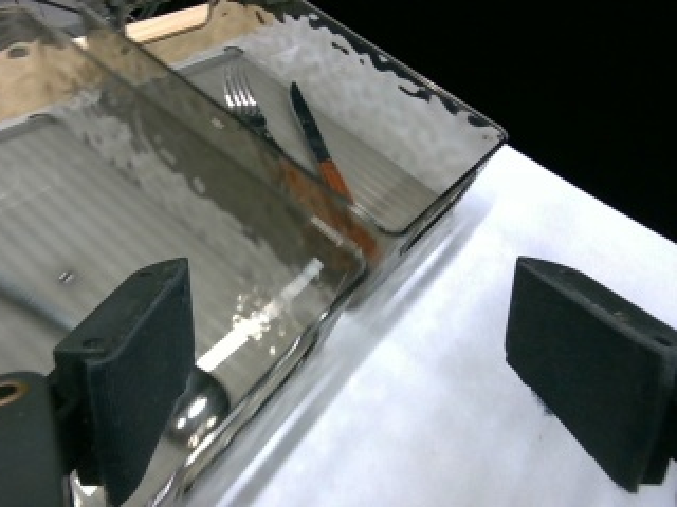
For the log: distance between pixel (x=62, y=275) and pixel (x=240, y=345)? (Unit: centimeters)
I'd say 10.6 cm.
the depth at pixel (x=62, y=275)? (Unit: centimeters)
The camera is 24.5 cm from pixel (x=62, y=275).
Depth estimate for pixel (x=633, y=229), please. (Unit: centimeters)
That's 42.0 cm.
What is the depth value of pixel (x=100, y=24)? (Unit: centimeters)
It's 27.3 cm away.
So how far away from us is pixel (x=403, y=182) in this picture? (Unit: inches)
The camera is 14.8 in from pixel (x=403, y=182).
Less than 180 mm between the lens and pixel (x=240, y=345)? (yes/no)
no
